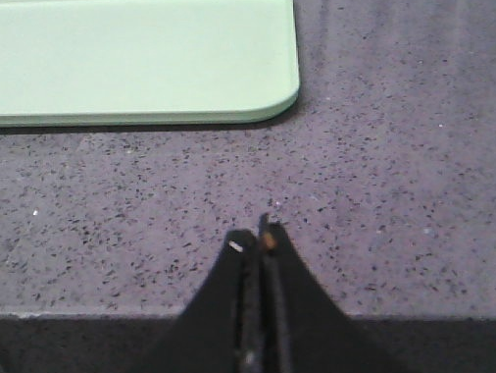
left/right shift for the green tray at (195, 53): Left 4.6 centimeters.
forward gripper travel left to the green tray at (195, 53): 27.8 centimeters.
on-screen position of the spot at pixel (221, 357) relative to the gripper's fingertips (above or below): Below.
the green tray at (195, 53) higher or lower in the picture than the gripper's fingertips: Higher.
